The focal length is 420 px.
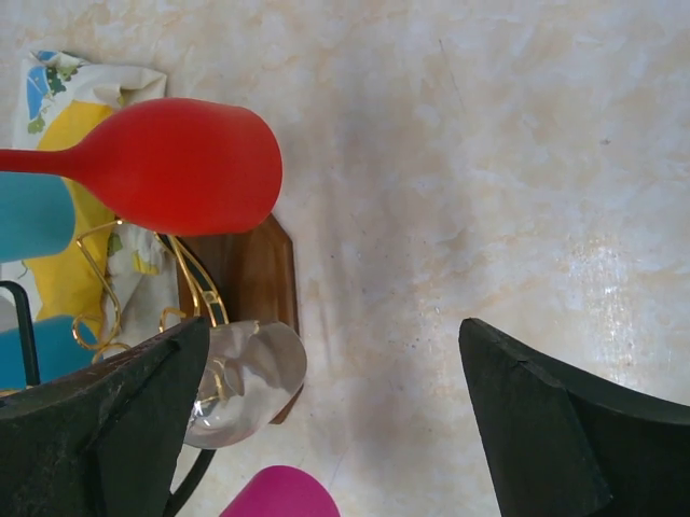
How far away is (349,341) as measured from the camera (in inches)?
15.47

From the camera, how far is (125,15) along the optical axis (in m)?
0.462

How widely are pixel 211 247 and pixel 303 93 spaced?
0.568 ft

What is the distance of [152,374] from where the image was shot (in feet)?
0.341

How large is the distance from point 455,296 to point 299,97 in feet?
0.759

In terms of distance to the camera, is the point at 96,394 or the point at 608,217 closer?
the point at 96,394

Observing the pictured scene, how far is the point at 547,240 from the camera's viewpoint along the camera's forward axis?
1.073ft

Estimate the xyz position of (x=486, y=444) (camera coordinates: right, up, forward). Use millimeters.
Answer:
(42, -54, 124)

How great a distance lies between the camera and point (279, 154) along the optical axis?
0.273m

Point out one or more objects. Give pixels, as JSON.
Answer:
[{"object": "red wine glass", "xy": [183, 167]}, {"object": "wine glass rack", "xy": [199, 285]}]

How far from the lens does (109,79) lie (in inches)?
16.04

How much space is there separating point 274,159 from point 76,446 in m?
0.218

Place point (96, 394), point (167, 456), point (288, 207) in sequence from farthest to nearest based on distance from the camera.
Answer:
point (288, 207) > point (167, 456) > point (96, 394)

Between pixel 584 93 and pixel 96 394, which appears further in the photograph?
pixel 584 93

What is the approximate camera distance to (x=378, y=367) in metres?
0.385

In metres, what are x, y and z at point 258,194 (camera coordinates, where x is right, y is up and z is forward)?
(-0.053, 0.042, 0.261)

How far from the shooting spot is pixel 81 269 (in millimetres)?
445

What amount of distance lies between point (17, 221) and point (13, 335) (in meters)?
0.093
